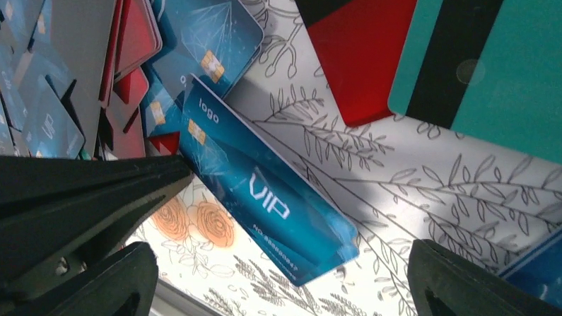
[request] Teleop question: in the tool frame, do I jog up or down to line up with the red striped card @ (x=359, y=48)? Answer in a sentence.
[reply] In the tool frame, the vertical direction toward the red striped card @ (x=359, y=48) is up.
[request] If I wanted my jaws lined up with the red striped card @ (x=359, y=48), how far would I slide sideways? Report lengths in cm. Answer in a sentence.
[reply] To be in line with the red striped card @ (x=359, y=48), the fingertips should slide 2.2 centimetres right.
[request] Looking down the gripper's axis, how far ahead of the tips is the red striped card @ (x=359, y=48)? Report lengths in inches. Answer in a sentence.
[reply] Measured along the approach axis, the fingertips are short of the red striped card @ (x=359, y=48) by 1.0 inches.
